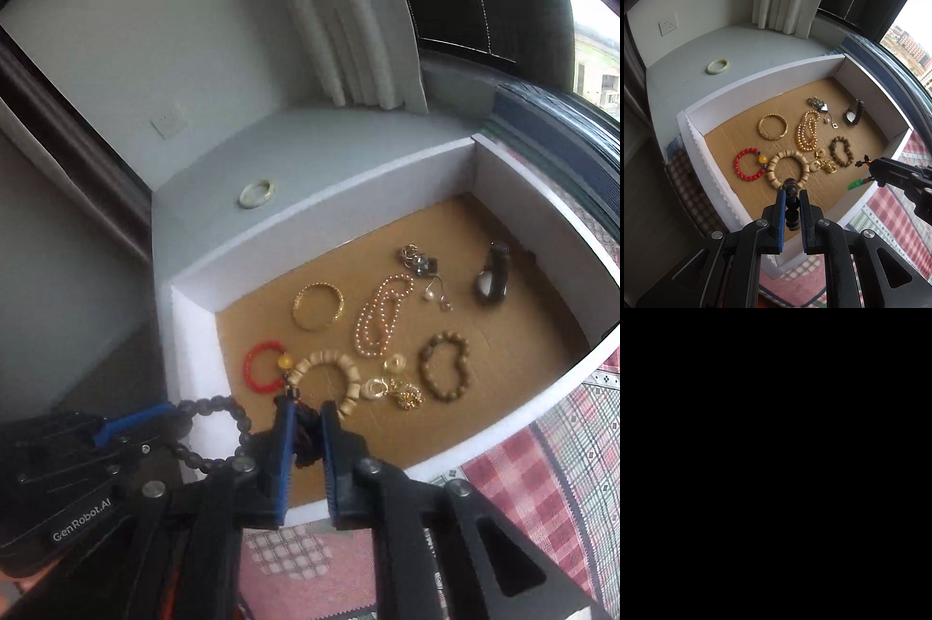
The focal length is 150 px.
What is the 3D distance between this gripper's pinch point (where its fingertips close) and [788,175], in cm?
16.4

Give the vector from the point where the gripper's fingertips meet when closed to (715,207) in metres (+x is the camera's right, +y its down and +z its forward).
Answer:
(-0.095, 0.032, 0.042)

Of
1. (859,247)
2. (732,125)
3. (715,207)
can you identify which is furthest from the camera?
(732,125)

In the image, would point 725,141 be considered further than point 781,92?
No

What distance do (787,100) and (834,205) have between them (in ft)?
0.890

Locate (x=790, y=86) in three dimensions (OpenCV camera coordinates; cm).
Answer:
(3.0, -17.5, 35.3)

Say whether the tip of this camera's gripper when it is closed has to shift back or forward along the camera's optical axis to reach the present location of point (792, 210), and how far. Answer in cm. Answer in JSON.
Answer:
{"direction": "back", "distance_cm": 1.8}

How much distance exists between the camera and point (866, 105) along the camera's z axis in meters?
0.376

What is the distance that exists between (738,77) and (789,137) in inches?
9.96

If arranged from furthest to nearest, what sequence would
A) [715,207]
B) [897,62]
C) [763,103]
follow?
1. [897,62]
2. [763,103]
3. [715,207]

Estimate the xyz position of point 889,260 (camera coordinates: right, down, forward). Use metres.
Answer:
(0.052, 0.051, 0.040)

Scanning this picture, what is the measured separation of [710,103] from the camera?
23.9 cm

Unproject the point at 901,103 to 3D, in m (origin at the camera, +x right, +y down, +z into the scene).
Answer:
(0.494, -0.213, 0.409)

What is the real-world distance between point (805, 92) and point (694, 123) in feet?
0.944

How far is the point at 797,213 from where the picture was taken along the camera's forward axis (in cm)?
11.1

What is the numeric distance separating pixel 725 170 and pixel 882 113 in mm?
442

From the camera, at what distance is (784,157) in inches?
11.95

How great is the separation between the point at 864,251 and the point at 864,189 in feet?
0.642

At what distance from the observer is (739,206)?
246mm

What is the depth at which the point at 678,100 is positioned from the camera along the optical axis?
13.45 inches

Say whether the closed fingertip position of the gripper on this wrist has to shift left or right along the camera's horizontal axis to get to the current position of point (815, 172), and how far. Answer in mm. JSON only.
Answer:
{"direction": "right", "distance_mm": 69}

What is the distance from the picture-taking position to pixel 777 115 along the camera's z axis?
33.1 cm

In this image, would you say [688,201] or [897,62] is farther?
[897,62]

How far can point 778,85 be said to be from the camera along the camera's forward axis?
1.040 feet

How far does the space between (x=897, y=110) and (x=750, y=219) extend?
44.9 centimetres

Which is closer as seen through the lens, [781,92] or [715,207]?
[715,207]

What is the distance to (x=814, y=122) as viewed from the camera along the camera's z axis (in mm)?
338
